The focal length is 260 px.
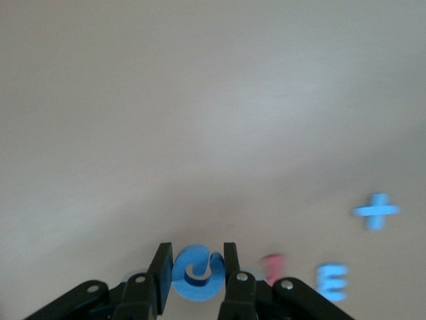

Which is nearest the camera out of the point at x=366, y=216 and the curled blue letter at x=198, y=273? the curled blue letter at x=198, y=273
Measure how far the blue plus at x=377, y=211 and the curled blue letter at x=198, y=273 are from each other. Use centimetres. 20.4 centimeters
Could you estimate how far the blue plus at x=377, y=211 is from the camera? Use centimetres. 25.7 centimeters
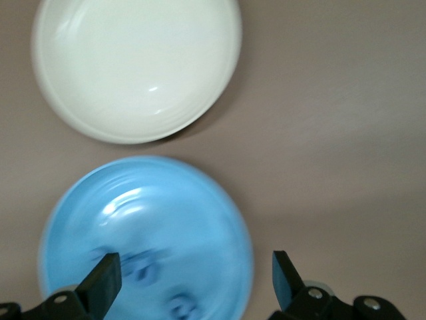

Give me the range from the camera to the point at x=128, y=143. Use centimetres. 25.7 centimeters
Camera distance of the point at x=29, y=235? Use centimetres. 28.2 centimeters
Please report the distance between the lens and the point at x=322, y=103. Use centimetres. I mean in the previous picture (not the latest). 26.2 centimeters
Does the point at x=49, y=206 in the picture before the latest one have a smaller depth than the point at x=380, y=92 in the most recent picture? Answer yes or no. no
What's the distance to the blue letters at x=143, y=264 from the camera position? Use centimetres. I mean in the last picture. 26.2 centimeters
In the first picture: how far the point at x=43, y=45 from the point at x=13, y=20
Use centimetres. 4.2 centimeters
